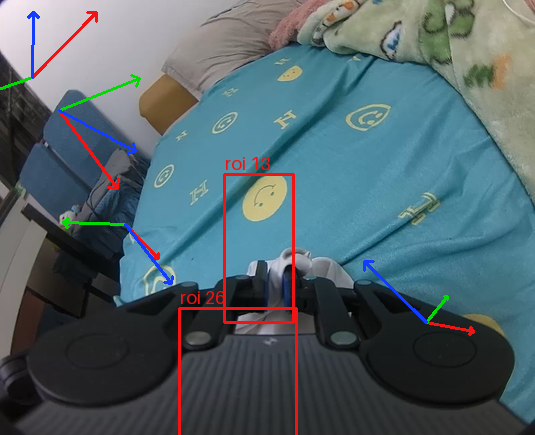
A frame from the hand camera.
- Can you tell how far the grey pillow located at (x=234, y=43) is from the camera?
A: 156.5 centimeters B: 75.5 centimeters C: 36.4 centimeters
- B
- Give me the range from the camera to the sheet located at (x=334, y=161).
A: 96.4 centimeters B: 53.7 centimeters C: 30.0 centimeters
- C
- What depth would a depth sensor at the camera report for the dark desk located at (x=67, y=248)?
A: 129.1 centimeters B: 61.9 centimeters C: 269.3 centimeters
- B
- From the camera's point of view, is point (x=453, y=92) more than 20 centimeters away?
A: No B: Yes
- B
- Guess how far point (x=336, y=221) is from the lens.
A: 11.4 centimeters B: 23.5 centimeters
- B
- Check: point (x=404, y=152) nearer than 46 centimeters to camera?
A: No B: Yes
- B
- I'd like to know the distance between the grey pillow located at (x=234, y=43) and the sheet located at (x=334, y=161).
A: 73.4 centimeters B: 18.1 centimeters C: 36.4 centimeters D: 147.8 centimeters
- A
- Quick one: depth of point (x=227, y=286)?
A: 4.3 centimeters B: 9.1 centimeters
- B
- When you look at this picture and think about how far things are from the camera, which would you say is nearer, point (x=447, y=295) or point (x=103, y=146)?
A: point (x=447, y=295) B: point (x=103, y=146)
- A
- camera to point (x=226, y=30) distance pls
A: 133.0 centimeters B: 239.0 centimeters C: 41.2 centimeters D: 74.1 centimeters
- D
